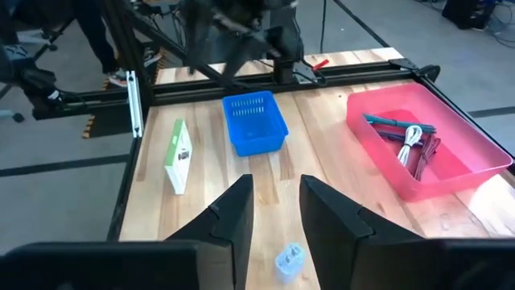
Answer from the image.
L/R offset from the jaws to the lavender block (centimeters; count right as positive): +3.7
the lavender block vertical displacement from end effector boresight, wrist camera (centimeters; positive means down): +21.7
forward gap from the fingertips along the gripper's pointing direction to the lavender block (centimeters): 18.3
